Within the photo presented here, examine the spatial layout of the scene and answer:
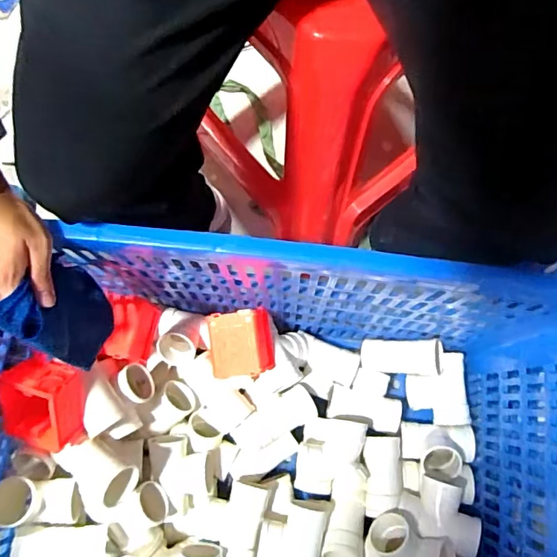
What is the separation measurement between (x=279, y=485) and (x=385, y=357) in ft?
0.816

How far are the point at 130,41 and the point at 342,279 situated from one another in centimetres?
28.3

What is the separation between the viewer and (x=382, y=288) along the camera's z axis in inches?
19.78

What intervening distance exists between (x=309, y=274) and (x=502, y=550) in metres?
0.448

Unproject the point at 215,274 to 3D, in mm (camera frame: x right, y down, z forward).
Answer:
(-71, -5, 544)

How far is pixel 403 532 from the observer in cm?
61.8

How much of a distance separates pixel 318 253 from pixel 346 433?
0.357 m

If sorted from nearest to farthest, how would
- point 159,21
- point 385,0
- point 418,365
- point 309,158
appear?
point 159,21 → point 385,0 → point 309,158 → point 418,365

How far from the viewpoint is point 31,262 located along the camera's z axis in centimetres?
42.1

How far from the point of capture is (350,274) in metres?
0.471

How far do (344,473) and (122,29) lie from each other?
602mm

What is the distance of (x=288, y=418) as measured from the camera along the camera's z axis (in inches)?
28.44

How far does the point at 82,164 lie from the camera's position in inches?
14.27

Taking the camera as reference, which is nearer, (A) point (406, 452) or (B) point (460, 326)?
(B) point (460, 326)

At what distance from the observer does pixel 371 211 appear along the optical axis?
0.739 meters

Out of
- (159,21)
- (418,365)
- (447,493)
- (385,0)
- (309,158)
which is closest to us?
(159,21)

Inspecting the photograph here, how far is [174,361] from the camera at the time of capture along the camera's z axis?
0.725 metres

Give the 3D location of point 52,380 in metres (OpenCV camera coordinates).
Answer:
(-0.261, 0.118, 0.555)

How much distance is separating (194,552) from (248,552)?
71 millimetres

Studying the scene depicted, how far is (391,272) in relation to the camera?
454 mm

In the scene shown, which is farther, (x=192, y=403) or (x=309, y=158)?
(x=192, y=403)

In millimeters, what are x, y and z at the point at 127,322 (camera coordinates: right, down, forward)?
(-207, 60, 660)

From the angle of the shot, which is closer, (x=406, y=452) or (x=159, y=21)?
(x=159, y=21)
